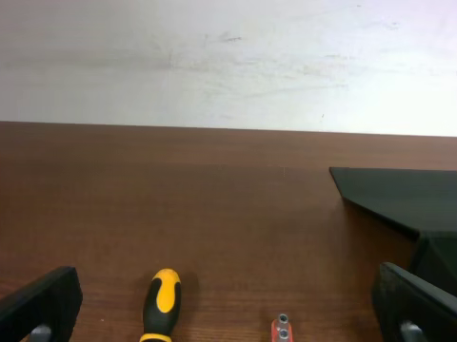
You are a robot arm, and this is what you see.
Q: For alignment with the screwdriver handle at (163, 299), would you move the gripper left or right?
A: left
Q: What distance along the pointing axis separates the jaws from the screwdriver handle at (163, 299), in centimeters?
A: 10.7
